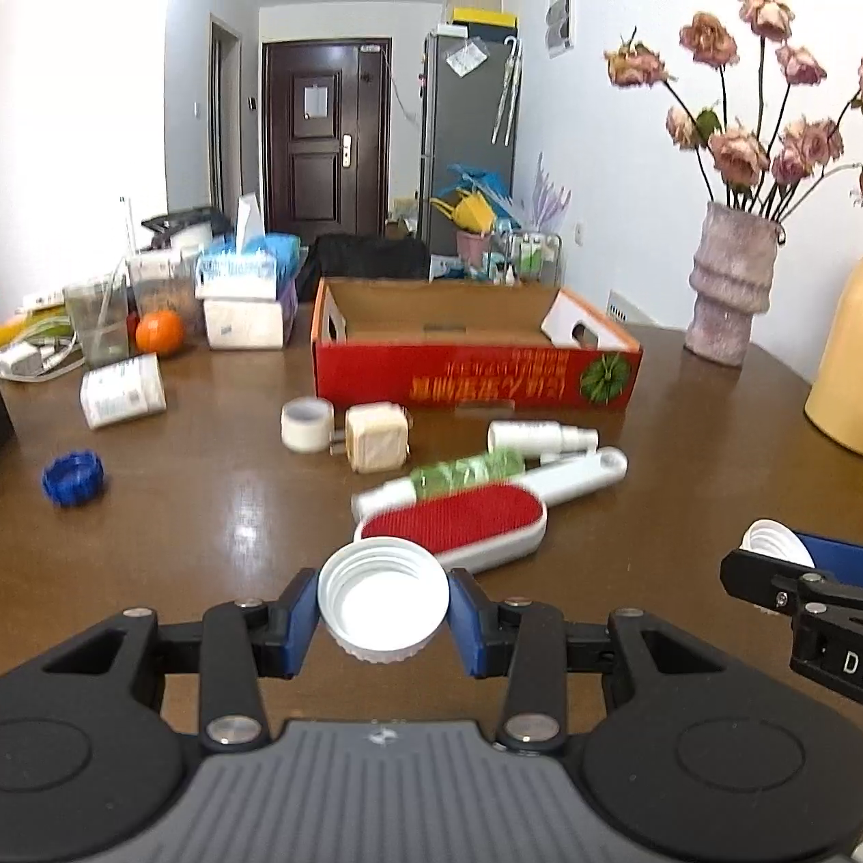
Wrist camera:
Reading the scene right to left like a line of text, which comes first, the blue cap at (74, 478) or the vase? the vase
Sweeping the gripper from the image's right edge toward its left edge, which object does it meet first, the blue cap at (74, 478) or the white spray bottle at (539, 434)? the white spray bottle
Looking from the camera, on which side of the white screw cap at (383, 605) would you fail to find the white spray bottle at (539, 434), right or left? left
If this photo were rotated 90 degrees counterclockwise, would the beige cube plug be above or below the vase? below
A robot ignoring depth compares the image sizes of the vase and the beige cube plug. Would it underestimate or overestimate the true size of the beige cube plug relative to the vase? overestimate
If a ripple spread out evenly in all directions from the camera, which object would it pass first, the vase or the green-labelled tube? the green-labelled tube
